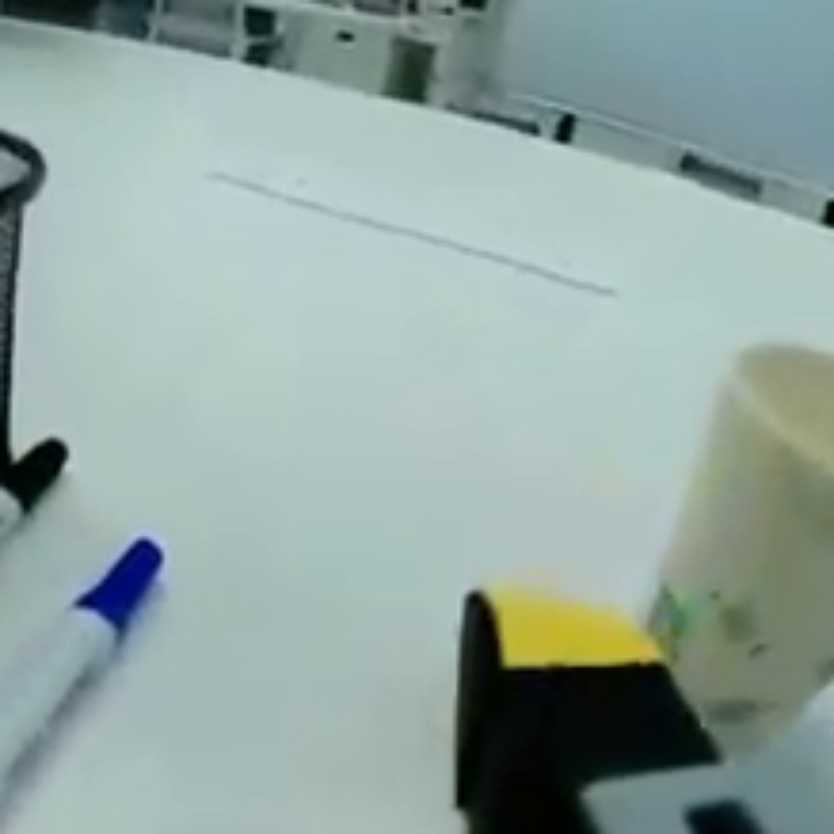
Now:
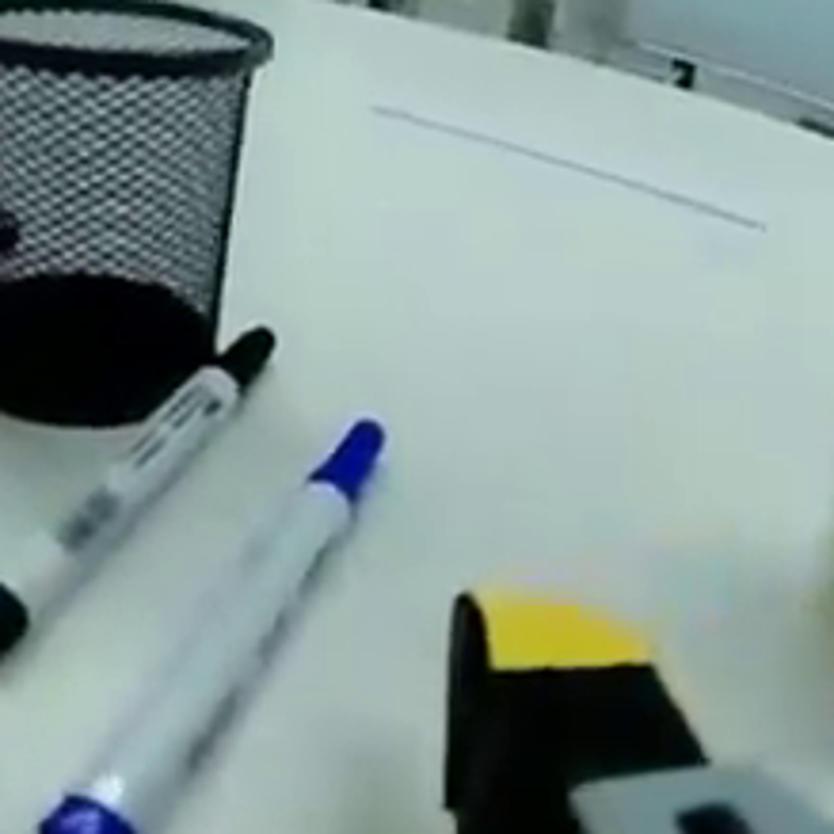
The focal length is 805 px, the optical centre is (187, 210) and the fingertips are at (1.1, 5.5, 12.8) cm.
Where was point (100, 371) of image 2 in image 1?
out of view
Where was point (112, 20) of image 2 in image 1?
out of view
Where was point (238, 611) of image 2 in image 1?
out of view
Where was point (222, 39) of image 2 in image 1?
[1, 167]
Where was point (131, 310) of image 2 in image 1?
out of view
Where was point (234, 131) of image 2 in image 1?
[9, 257]
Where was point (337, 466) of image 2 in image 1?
[106, 591]
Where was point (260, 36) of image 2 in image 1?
[37, 161]
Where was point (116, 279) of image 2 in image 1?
out of view
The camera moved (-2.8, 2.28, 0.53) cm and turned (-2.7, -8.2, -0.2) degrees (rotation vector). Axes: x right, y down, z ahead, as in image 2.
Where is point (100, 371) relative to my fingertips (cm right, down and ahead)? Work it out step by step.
Same point in image 1: out of view, so can't triangulate
Depth by eye: about 19.4 cm
Right of the camera = (x - centre x) * depth / focal length = (100 - 187) * 19.4 / 805 = -2.1 cm
Down from the camera = (y - centre y) * depth / focal length = (371 - 210) * 19.4 / 805 = 3.9 cm
From the fingertips = (right, down, depth) - fingertips = (-2.1, 3.9, 19.4) - (1.1, 5.5, 12.8) = (-3.2, -1.6, 6.6) cm
Between the fingers? no
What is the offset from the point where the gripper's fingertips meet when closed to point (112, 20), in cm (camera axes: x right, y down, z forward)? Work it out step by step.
Same point in image 1: out of view, so can't triangulate
Depth by eye: about 23.8 cm
Right of the camera = (x - centre x) * depth / focal length = (112 - 187) * 23.8 / 805 = -2.2 cm
Down from the camera = (y - centre y) * depth / focal length = (20 - 210) * 23.8 / 805 = -5.6 cm
From the fingertips = (right, down, depth) - fingertips = (-2.2, -5.6, 23.8) - (1.1, 5.5, 12.8) = (-3.3, -11.1, 11.0) cm
Between the fingers? no
